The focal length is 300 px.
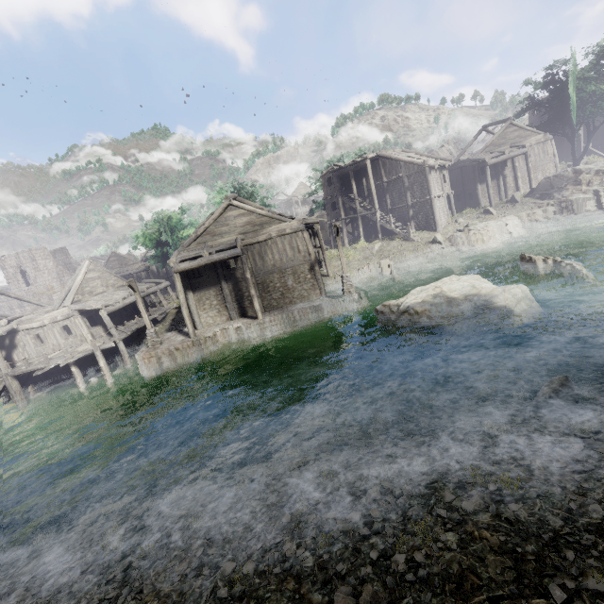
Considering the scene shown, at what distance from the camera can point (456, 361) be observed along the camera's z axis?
36.4 ft

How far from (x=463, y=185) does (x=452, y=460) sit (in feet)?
126

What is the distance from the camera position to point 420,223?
103 feet

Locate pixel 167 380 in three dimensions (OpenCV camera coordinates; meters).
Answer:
(-8.08, 4.73, 18.14)

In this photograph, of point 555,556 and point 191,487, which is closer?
point 555,556

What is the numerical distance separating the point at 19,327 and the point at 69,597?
24.5 metres

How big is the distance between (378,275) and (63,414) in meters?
23.9

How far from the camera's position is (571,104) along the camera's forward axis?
35.1 metres

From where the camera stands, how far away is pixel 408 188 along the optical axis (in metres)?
31.2

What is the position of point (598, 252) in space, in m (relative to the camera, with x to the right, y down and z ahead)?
(17.77, -2.97, 18.08)

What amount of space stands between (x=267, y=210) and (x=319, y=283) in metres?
7.22

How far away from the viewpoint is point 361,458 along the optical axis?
7.42 metres

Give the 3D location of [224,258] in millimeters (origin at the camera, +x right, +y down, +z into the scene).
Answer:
(-5128, -2890, 19891)

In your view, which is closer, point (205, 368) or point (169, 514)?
point (169, 514)

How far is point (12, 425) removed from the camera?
18.5 meters

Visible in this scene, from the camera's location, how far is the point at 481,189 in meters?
34.6

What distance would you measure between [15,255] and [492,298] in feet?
161

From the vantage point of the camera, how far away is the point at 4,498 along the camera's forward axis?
10.9 m

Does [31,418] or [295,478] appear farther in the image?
[31,418]

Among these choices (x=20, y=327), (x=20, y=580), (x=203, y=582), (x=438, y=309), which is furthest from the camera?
(x=20, y=327)

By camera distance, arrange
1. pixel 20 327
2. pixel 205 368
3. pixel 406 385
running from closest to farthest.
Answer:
pixel 406 385, pixel 205 368, pixel 20 327

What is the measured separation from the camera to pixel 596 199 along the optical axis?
87.0ft

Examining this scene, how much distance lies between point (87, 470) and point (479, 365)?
48.2 ft
